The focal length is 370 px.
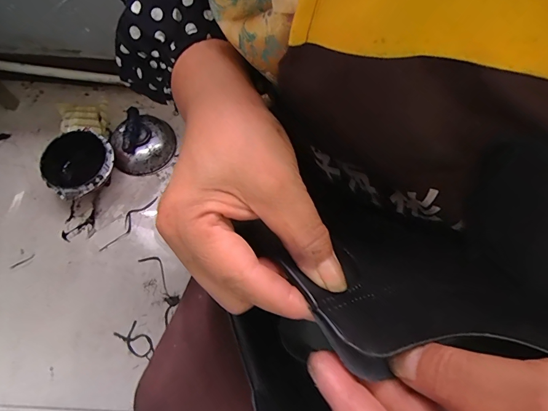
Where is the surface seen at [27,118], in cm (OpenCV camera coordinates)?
(-58.9, -20.8, 86.7)

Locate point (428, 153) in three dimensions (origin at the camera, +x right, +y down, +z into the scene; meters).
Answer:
(0.079, -0.026, 0.189)

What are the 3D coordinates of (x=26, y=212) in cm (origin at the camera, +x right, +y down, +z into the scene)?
(-51.7, 1.5, 75.6)

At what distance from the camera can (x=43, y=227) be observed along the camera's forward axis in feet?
2.44

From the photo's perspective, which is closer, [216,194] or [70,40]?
[216,194]

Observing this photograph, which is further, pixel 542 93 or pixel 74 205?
pixel 74 205

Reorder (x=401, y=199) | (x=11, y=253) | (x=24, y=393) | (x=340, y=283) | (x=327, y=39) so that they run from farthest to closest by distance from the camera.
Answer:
(x=11, y=253) > (x=24, y=393) > (x=401, y=199) > (x=340, y=283) > (x=327, y=39)

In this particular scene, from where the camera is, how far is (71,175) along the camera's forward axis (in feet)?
2.51

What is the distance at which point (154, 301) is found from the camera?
2.255ft

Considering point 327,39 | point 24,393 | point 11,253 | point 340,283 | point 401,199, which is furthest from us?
point 11,253

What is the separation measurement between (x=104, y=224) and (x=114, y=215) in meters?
0.03

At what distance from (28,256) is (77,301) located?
0.469 feet

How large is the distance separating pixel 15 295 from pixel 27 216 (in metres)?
0.16

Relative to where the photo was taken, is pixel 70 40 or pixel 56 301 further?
pixel 70 40

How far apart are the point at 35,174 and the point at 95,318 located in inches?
13.57

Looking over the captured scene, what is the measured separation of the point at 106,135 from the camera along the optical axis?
0.83 meters

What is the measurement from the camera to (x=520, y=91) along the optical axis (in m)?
0.16

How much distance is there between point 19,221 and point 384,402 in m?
0.82

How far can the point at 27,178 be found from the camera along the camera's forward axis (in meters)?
0.77

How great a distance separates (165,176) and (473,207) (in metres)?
0.67

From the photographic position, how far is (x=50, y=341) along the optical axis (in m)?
0.66

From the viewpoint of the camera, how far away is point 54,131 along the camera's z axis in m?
0.84

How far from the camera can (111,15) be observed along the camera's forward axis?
2.581ft
